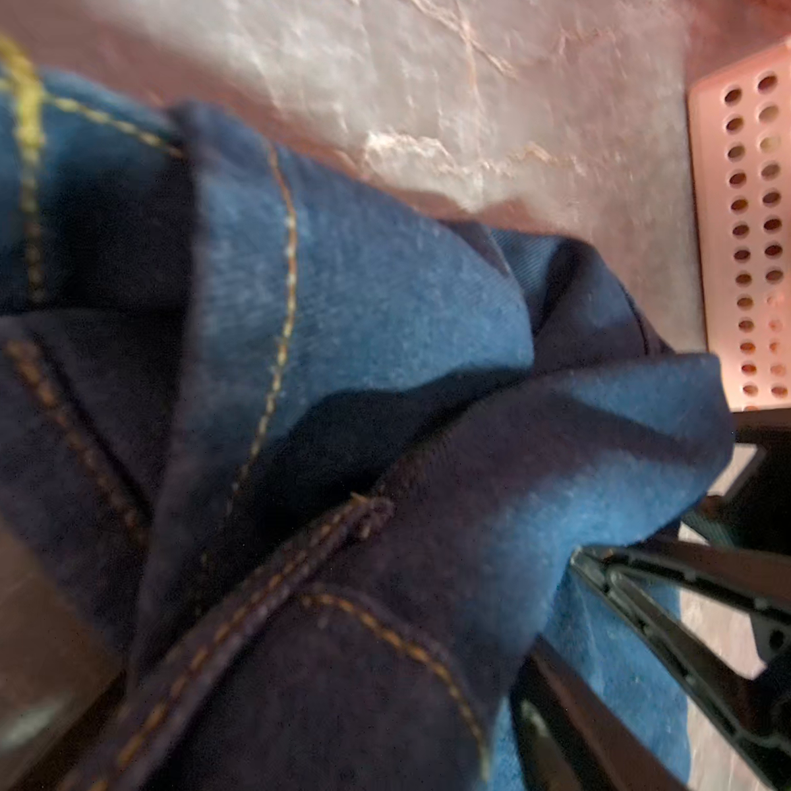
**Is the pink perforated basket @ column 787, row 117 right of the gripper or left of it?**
Right

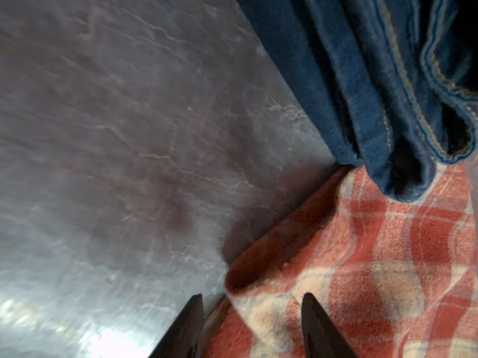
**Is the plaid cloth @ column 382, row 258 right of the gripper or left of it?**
Right

